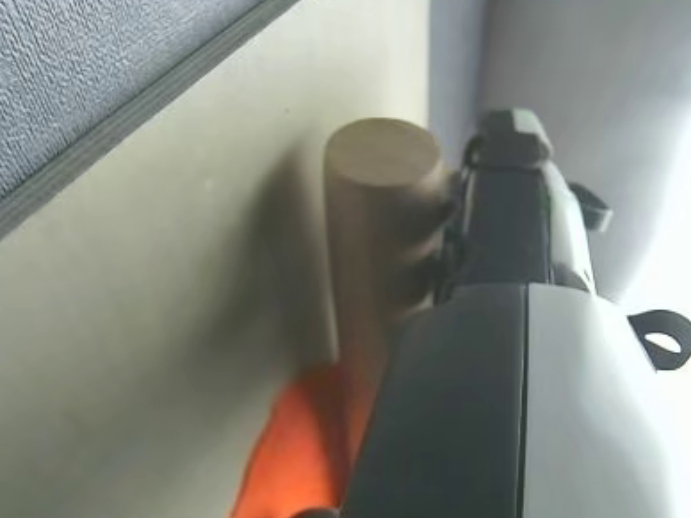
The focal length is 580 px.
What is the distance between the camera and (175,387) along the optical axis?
11.8cm

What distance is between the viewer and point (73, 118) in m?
0.09

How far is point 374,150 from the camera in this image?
4.60 inches

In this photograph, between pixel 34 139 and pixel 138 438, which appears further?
pixel 138 438

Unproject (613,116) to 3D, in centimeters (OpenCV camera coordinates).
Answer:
(12.7, -6.8, 27.1)

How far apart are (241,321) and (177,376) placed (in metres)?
0.02

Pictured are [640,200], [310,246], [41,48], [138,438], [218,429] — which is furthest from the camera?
[640,200]

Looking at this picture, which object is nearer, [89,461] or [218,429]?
[89,461]

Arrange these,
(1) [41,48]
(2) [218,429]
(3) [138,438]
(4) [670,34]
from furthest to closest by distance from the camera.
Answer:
1. (4) [670,34]
2. (2) [218,429]
3. (3) [138,438]
4. (1) [41,48]

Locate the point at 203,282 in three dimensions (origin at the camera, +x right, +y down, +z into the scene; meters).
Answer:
(-0.027, 0.005, 0.118)

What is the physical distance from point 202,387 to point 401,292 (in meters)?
0.05

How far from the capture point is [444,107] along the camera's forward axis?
0.799ft

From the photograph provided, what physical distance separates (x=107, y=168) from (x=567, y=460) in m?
0.07

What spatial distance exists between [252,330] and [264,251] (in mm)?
19

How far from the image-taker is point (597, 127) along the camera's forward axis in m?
0.28

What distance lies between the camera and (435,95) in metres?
0.23

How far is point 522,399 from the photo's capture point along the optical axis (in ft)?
0.20

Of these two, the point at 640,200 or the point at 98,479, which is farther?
the point at 640,200

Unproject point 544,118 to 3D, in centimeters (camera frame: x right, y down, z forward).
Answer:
(9.8, -7.0, 28.7)

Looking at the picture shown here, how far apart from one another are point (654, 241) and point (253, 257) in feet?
0.84

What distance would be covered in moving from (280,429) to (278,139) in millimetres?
83

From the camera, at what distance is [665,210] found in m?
0.29

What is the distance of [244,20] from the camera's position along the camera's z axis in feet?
0.39
